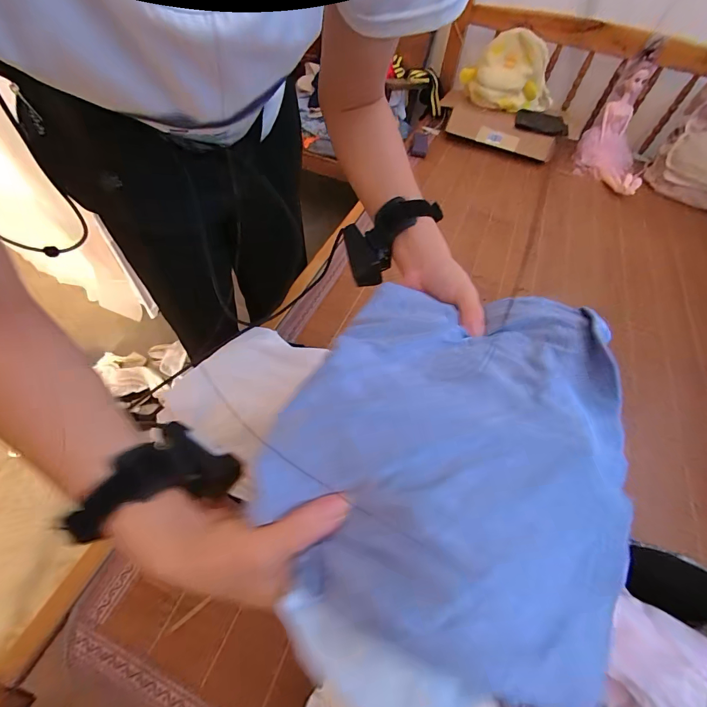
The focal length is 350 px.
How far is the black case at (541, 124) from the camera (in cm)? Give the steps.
Endpoints: (515, 117), (568, 128)
Physical size ≈ 18.2 cm
Size in the image = √((568 − 515)² + (128 − 117)²) = 54 px
Depth = focal length × physical size ÷ size in the image = 350 × 18.2 ÷ 54 = 118.0 cm
